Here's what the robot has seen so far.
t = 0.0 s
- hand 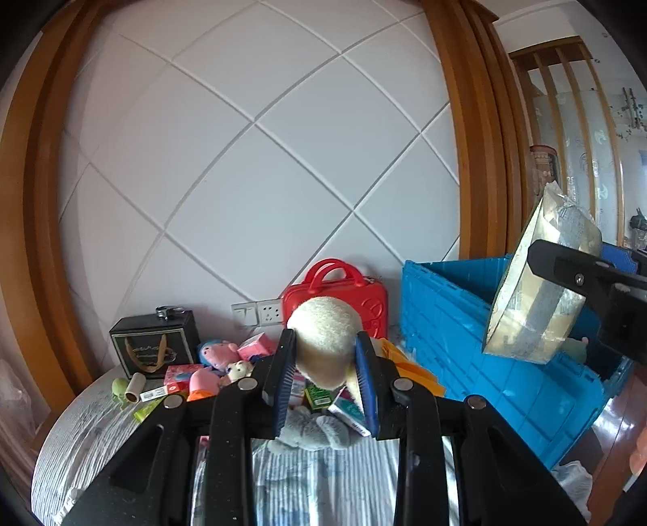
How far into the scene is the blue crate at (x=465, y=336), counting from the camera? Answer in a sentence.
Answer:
Its depth is about 35 cm.
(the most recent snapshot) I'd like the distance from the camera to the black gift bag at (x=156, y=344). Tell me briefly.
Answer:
Looks like 57 cm.
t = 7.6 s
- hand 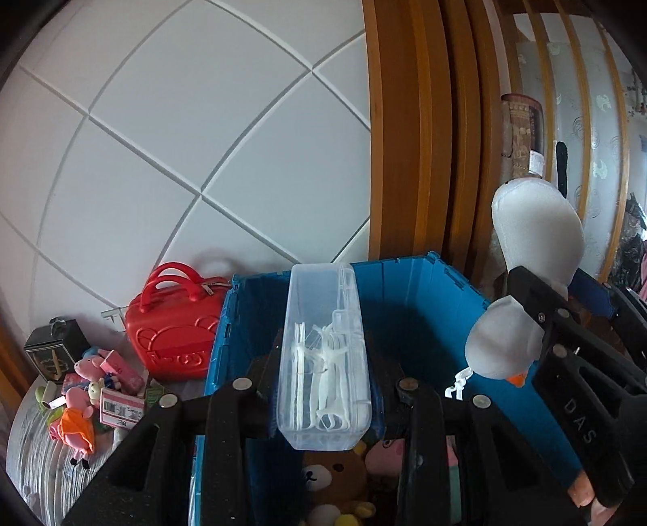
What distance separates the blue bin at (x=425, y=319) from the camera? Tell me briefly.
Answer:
Approximately 49 cm.
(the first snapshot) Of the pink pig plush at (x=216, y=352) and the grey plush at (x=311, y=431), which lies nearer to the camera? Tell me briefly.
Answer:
The grey plush.
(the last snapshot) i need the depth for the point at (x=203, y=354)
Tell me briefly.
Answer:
Close to 51 cm.
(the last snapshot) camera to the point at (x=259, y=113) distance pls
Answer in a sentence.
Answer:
It's about 48 cm away.
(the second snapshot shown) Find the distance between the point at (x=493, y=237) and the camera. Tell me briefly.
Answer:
About 76 cm.
